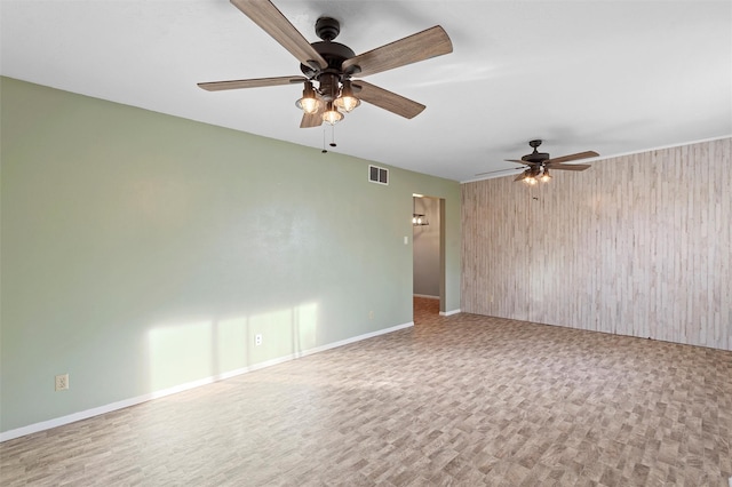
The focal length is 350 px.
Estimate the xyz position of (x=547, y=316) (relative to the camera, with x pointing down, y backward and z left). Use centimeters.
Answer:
(125, -594, -311)

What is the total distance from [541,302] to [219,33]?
19.7 ft

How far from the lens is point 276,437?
2.54m

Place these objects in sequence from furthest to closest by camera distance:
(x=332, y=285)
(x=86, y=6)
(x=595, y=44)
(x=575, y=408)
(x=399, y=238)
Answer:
1. (x=399, y=238)
2. (x=332, y=285)
3. (x=575, y=408)
4. (x=595, y=44)
5. (x=86, y=6)

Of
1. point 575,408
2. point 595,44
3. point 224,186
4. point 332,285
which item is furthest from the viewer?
point 332,285

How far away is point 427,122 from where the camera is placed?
369cm

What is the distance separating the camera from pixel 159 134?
131 inches

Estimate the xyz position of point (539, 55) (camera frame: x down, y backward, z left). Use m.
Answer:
(-1.29, -2.37, -1.19)

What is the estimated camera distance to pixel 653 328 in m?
4.90

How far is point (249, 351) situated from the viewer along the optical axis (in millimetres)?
3920

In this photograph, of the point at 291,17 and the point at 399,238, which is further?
the point at 399,238

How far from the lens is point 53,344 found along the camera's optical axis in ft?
9.07

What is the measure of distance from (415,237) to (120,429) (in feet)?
24.2

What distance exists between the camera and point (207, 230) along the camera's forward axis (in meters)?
3.63

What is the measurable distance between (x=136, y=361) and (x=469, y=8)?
3770mm

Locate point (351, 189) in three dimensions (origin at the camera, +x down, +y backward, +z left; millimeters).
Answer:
(-791, -5043, 208)

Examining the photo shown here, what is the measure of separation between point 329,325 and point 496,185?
164 inches

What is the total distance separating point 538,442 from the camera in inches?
96.0

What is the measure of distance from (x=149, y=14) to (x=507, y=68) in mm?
2328

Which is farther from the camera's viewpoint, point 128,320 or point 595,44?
point 128,320

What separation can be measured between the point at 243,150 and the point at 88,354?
2422 mm

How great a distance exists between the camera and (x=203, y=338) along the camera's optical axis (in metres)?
3.57
